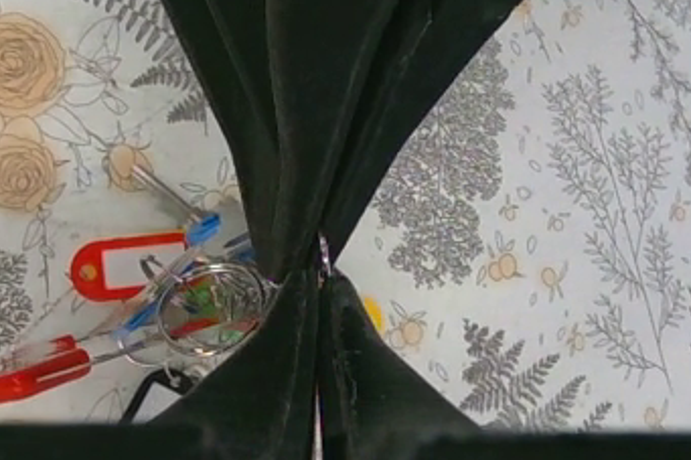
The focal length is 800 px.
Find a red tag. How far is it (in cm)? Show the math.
Pixel: (106, 274)
Edges: (125, 237), (133, 295)
Size in pixels = √((133 − 125)² + (295 − 237)²) = 59 px
Actual size ≈ 2.2 cm
Depth = focal length × actual size / size in pixels = 800 × 2.2 / 59 = 29.8 cm
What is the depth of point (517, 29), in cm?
39.3
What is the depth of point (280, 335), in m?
0.109
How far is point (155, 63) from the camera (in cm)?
31.2
